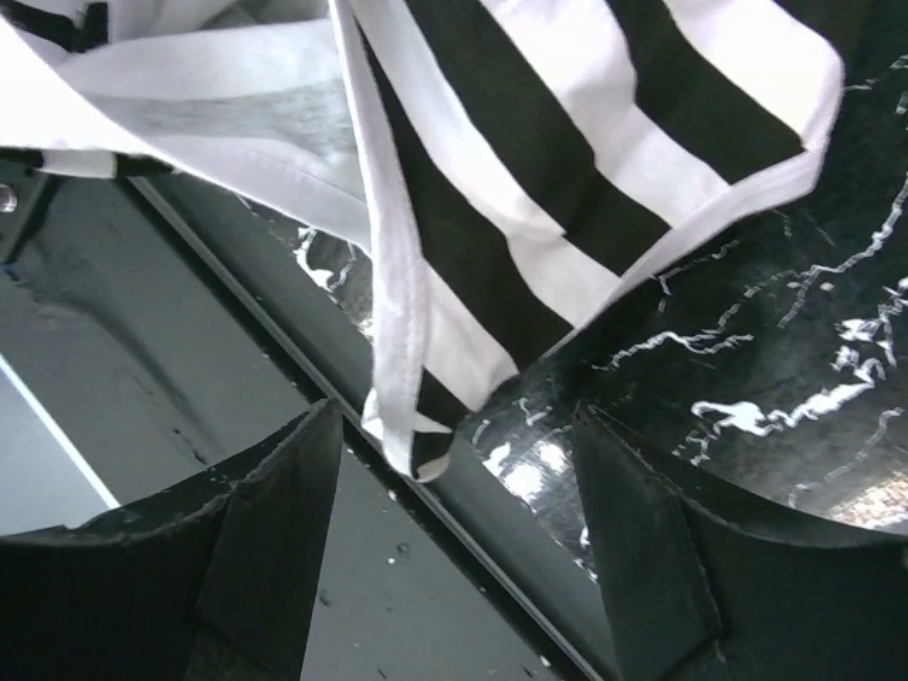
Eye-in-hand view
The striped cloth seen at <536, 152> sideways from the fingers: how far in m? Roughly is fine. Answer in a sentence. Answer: The left/right gap between the gripper fingers and the striped cloth seen at <536, 152> measures 0.02 m right.
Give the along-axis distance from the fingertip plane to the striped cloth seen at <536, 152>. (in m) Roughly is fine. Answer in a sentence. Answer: Only counting the approach direction, the striped cloth seen at <536, 152> is forward of the fingertip plane by 0.04 m.
